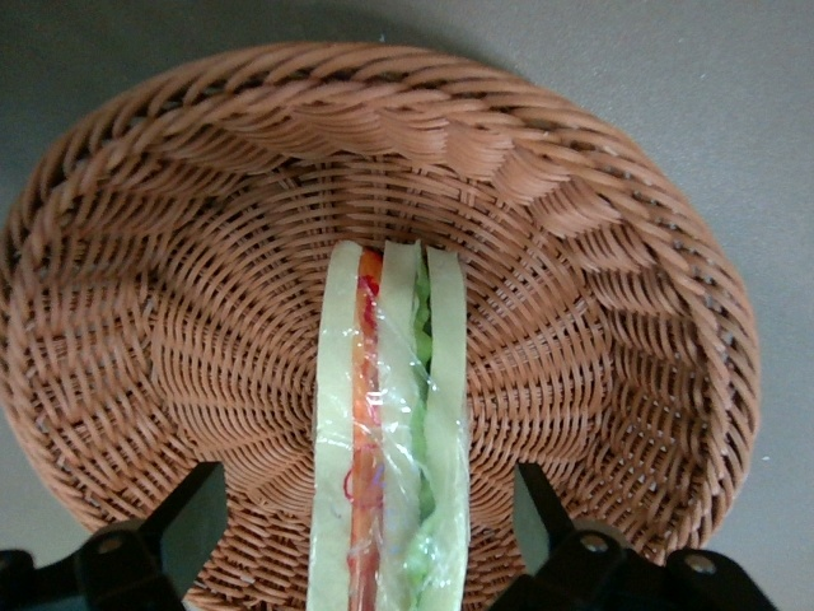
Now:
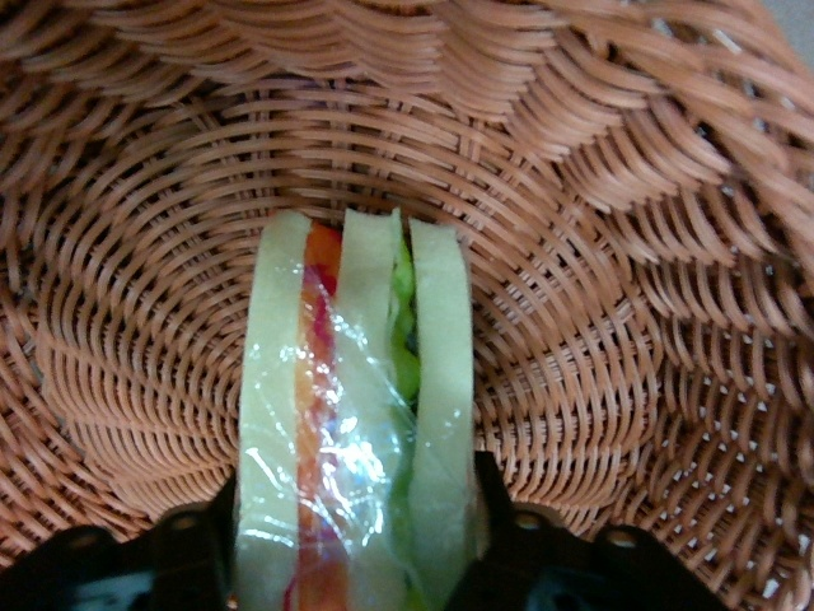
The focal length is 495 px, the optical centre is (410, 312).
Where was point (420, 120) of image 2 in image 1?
[433, 180]
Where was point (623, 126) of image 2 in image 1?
[561, 189]
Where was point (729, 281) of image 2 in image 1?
[639, 283]
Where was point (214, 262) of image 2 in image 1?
[290, 278]
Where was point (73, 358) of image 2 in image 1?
[178, 351]
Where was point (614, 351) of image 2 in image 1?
[576, 336]
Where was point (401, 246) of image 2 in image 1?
[421, 264]
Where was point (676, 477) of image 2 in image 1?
[628, 431]
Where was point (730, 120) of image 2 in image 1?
[612, 192]
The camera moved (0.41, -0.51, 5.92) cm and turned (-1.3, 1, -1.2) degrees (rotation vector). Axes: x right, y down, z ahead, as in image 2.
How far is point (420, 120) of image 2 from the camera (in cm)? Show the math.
Same point in image 1: (433, 180)
Lens distortion: small
Corrected for the turn = (433, 180) rotated by (1.3, -1, 1.2) degrees = (427, 168)
Shift in y = 168 − 120 = 48 px
Pixels from centre = 168 − 312 = -144 px
Depth = (focal length × move down − pixels from centre × move ahead) ÷ shift = (495 × (-0.51) − (-144) × 5.92) ÷ 48 = (-252.45 − (-852.48)) ÷ 48 = 600.03 ÷ 48 = 12.5 cm
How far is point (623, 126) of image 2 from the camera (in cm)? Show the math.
Same point in image 1: (561, 189)
Lens distortion: small
Corrected for the turn = (561, 189) rotated by (1.3, -1, 1.2) degrees = (555, 181)
Shift in x = 555 − 623 = -68 px
Pixels from centre = 555 − 410 = 145 px
Depth = (focal length × move right − pixels from centre × move ahead) ÷ shift = (495 × 0.41 − 145 × 5.92) ÷ (-68) = (202.95 − 858.4) ÷ (-68) = -655.45 ÷ (-68) = 9.6 cm
